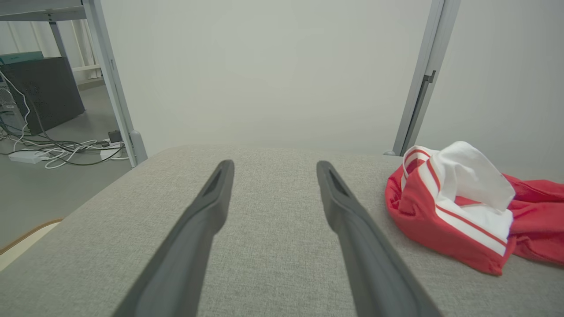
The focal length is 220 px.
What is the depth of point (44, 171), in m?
1.02
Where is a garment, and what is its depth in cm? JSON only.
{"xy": [480, 215], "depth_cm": 21.1}
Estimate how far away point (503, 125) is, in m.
0.62
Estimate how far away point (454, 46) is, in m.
0.56
